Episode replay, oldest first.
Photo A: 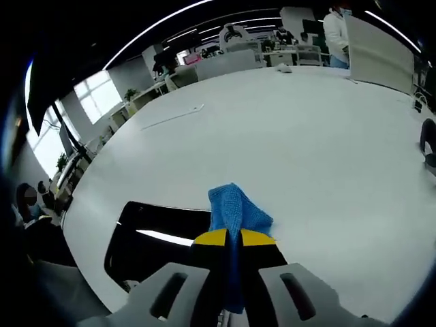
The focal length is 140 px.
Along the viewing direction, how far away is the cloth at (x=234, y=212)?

0.118 m

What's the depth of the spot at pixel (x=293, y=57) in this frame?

1.897 m

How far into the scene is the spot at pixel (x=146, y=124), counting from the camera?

0.556 m

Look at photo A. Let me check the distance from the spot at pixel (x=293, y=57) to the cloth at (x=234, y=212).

3.036 m

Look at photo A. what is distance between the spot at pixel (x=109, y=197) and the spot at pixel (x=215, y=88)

0.611 m

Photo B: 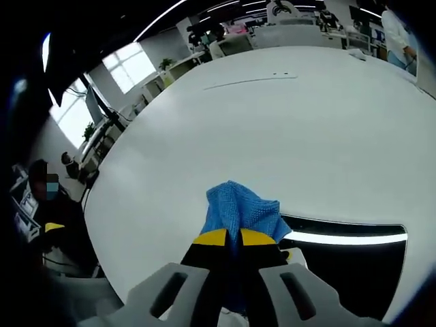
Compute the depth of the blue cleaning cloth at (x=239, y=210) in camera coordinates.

0.118 m

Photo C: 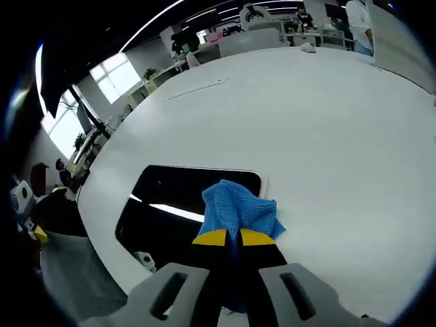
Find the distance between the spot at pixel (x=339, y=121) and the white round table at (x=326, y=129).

0.038 m

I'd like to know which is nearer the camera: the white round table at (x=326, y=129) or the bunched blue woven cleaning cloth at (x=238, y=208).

The bunched blue woven cleaning cloth

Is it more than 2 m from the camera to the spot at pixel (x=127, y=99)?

Yes

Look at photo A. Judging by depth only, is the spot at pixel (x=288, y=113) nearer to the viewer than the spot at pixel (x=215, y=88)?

Yes

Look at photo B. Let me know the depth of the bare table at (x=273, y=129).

0.206 m

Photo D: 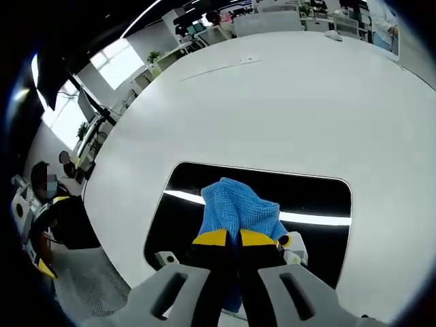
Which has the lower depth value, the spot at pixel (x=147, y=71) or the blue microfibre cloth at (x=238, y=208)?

The blue microfibre cloth at (x=238, y=208)

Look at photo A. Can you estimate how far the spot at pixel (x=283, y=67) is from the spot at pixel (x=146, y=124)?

0.747 m

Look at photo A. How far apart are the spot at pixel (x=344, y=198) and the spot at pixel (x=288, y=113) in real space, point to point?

0.235 m

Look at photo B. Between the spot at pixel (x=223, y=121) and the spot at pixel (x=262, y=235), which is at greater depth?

The spot at pixel (x=223, y=121)

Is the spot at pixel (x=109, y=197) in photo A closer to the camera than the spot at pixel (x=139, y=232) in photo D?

No

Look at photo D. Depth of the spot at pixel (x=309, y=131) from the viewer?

0.159 m

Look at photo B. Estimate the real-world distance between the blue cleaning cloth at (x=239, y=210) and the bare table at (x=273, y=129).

0.141 m

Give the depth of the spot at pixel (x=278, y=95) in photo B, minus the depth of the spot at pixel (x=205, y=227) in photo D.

0.131 m

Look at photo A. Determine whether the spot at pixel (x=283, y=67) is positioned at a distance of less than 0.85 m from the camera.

Yes

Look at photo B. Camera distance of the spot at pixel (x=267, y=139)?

0.197 m

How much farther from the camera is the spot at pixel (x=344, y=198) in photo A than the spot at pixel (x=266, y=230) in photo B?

0.026 m

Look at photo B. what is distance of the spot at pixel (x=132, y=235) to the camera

0.180 m

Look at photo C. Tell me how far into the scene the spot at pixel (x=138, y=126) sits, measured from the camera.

0.466 m

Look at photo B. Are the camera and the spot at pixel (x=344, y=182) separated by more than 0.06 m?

Yes

